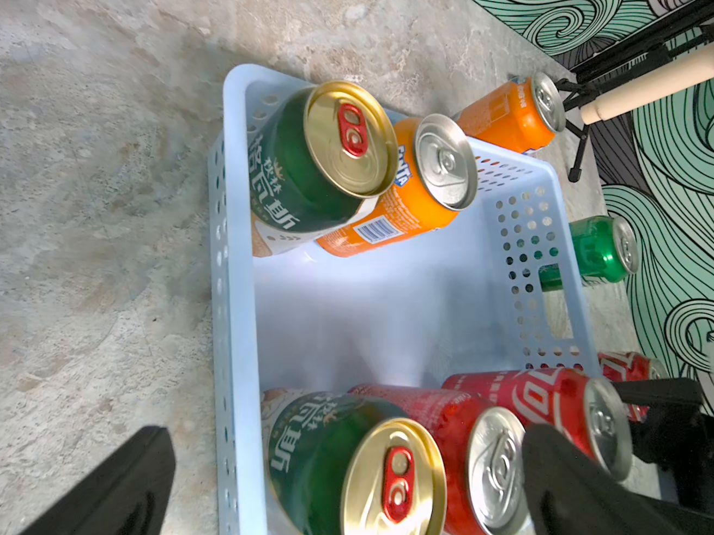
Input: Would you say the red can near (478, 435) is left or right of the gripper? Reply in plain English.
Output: The side of the gripper that the red can near (478, 435) is on is the right.
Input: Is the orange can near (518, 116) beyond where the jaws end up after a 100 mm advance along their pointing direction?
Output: yep
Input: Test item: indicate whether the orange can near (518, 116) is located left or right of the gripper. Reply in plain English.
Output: Relative to the end effector, the orange can near (518, 116) falls on the right.
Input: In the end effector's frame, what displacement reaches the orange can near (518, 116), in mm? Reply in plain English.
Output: The fingertips will meet the orange can near (518, 116) after a gripper-frame move of 151 mm to the right, 31 mm up and 267 mm forward.
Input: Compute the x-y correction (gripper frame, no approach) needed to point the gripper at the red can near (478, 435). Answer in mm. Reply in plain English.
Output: The alignment correction needed for the red can near (478, 435) in the gripper's frame is 65 mm to the right and 75 mm down.
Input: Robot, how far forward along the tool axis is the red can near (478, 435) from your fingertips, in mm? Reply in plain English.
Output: The remaining forward travel before the fingers are even with the red can near (478, 435) is 57 mm.
